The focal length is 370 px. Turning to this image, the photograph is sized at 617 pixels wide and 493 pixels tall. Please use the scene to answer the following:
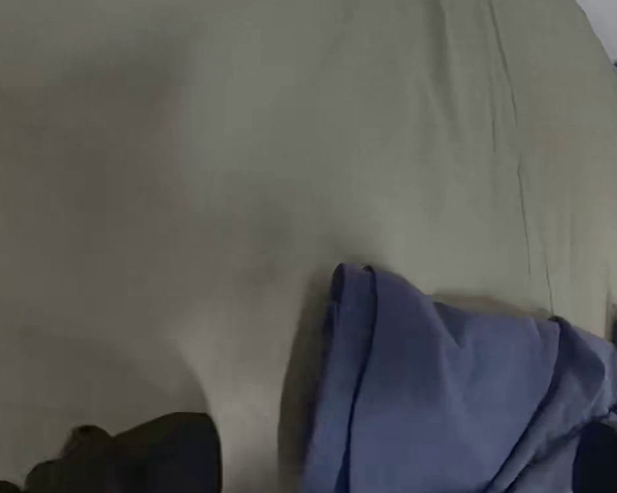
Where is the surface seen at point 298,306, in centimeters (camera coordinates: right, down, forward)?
(-0.4, 2.2, 13.5)

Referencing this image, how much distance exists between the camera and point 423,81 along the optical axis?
0.627 ft

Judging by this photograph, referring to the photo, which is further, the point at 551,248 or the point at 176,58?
the point at 551,248

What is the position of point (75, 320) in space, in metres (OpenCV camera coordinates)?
(-0.069, 0.020, 0.097)

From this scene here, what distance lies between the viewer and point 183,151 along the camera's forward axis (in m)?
0.121

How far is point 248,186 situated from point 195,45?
0.059m

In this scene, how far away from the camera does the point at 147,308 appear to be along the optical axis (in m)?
0.108

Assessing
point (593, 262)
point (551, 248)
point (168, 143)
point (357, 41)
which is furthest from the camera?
point (593, 262)

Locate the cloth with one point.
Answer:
[423, 432]

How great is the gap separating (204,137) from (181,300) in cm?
5.5

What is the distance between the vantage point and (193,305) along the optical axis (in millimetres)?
116

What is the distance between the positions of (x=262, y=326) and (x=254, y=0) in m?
0.135

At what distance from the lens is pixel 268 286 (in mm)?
131

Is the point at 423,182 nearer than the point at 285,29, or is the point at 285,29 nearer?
the point at 285,29

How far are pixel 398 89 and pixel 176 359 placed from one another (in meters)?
0.160

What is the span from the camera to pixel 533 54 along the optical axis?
31.0 cm

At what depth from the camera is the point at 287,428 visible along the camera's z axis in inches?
4.94

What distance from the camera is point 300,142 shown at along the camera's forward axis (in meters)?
0.145
